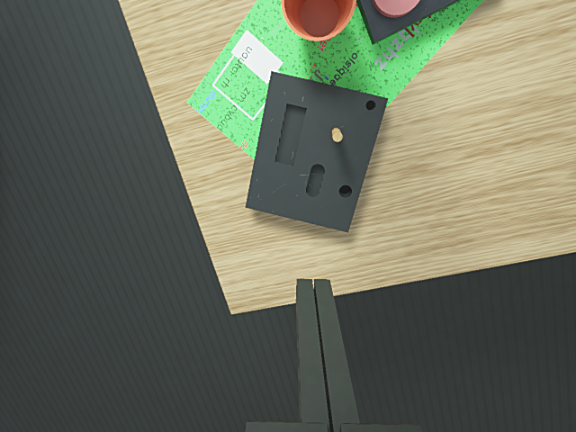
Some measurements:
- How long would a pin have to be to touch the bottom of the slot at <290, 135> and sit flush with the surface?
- 7 millimetres
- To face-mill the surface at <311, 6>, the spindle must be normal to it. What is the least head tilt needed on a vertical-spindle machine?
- 0°
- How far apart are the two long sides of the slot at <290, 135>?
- 25 millimetres
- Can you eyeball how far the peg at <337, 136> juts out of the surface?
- 53 millimetres
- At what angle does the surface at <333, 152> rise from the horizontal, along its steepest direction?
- 0°
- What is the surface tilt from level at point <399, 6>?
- 0°
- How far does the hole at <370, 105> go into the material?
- 12 millimetres
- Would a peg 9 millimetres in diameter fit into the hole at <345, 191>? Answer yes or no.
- Yes
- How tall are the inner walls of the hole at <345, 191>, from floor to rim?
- 20 millimetres
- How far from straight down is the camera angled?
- 19°
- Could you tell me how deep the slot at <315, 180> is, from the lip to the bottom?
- 11 millimetres
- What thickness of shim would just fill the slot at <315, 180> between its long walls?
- 19 millimetres
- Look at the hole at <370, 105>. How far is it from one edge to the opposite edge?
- 12 millimetres
